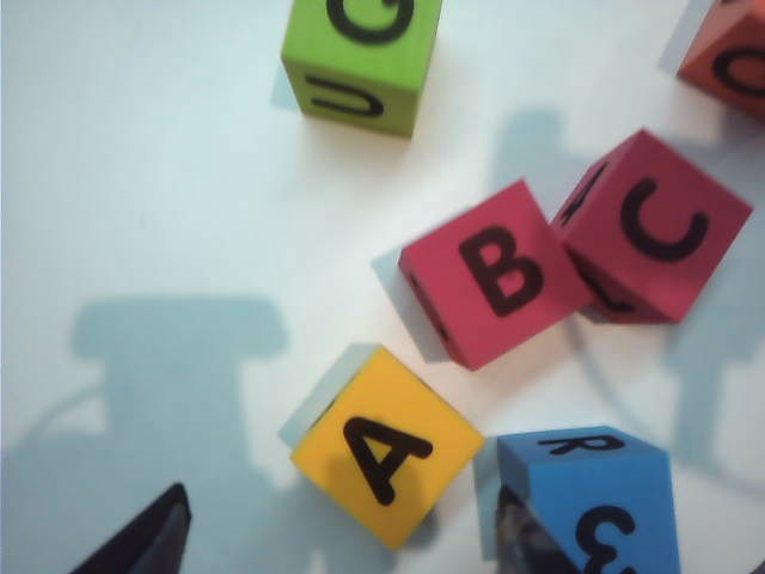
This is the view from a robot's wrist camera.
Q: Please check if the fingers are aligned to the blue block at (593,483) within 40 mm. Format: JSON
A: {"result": false}
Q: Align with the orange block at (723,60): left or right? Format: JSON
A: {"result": "right"}
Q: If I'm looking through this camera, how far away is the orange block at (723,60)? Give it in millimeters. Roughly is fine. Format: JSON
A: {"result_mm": 226}
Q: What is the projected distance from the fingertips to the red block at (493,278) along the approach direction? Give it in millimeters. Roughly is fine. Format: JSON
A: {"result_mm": 106}
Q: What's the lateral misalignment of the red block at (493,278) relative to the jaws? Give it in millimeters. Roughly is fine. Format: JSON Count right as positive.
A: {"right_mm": 44}
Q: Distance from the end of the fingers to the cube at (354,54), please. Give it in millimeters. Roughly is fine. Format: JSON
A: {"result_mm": 158}
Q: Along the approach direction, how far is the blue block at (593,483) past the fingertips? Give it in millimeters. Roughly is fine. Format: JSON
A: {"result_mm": 68}
